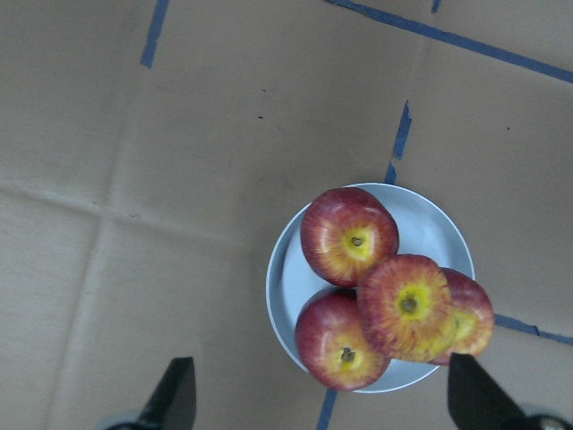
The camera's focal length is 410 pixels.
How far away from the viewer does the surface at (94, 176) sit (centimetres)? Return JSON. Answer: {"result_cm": 36.3}
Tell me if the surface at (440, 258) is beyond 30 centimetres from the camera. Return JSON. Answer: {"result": true}
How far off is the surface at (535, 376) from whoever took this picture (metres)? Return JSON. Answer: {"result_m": 0.388}
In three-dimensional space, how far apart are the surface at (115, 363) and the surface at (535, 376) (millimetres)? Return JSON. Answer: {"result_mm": 388}
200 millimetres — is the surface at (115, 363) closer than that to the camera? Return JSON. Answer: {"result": false}
